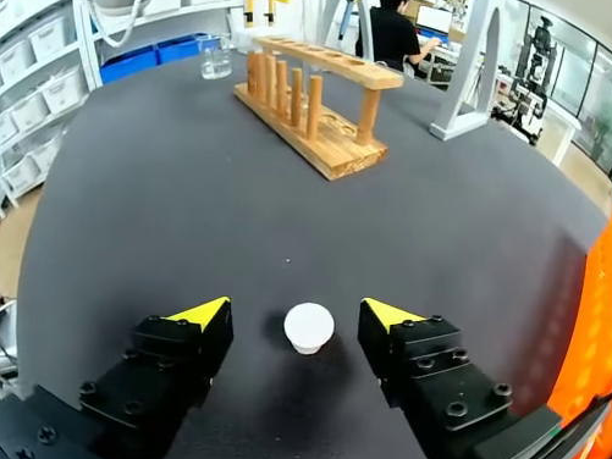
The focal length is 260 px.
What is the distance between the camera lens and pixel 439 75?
2586 millimetres

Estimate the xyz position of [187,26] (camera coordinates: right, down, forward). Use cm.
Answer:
(-101.6, -173.2, 152.4)

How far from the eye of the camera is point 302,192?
20.0cm

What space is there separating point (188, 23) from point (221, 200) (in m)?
2.370

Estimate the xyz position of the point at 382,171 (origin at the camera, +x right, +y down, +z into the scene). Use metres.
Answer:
(0.070, -0.052, 0.223)

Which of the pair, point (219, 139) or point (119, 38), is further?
point (119, 38)

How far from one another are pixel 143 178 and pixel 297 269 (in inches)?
6.79

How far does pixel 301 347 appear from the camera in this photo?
0.102 metres

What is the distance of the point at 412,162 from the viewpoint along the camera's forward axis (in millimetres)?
236

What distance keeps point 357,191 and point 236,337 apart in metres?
0.142

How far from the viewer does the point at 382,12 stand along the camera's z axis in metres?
1.177

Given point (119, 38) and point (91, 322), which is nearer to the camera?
point (91, 322)

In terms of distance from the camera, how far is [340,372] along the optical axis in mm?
116

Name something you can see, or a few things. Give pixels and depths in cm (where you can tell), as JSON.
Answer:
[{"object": "small white stopper", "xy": [307, 328], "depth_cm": 10.5}, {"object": "glass beaker", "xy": [215, 57]}]

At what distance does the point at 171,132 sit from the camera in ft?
0.864

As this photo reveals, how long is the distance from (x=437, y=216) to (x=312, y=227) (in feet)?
0.337

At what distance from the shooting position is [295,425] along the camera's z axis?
9.7 cm

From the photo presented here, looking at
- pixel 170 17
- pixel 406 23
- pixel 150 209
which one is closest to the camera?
pixel 150 209
